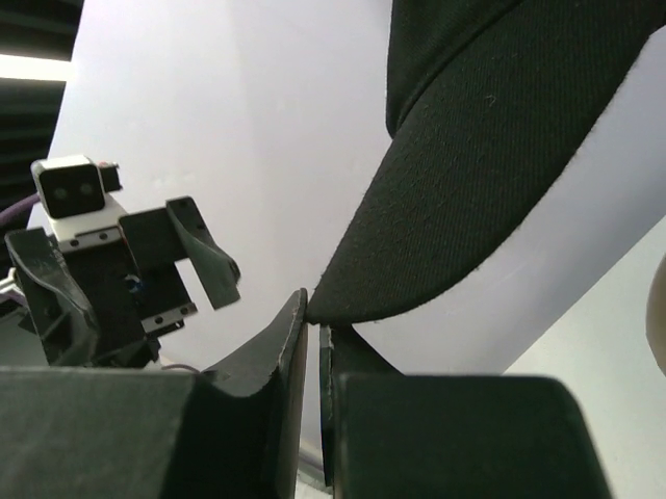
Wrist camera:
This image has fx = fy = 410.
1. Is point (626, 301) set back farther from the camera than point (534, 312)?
nope
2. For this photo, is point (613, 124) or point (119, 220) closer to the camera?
point (119, 220)
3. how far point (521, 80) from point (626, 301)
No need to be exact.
roughly 0.58 metres
